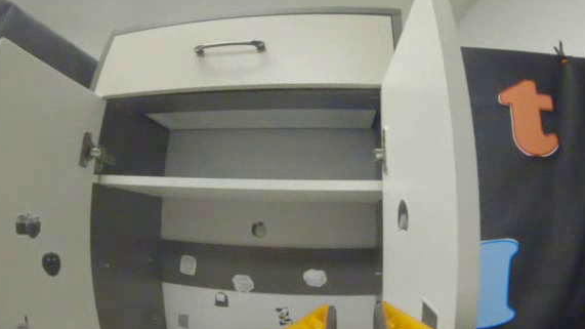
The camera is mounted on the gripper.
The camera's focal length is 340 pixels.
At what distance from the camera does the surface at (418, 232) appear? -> 24.8 centimetres
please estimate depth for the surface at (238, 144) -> 74.8 centimetres
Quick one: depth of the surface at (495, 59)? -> 87.1 centimetres
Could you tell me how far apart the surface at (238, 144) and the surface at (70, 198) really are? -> 40.7 centimetres
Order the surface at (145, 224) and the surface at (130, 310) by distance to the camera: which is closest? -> the surface at (130, 310)
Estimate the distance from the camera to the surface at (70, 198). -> 42.8 centimetres
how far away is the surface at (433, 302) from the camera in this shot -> 19.5 centimetres
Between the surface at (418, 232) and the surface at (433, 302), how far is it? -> 7.1 centimetres
